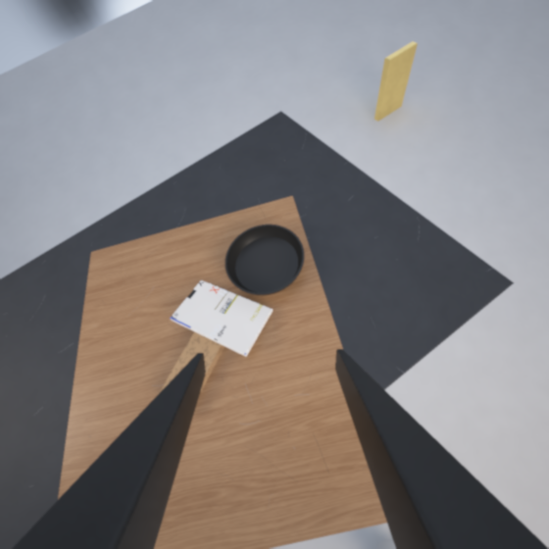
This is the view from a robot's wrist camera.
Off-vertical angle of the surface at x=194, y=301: 77°
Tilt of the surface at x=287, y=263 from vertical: 90°
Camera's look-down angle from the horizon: 62°
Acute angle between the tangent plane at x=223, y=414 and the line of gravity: 90°
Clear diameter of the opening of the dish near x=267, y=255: 11.5 centimetres
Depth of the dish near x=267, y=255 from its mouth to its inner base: 2.0 centimetres
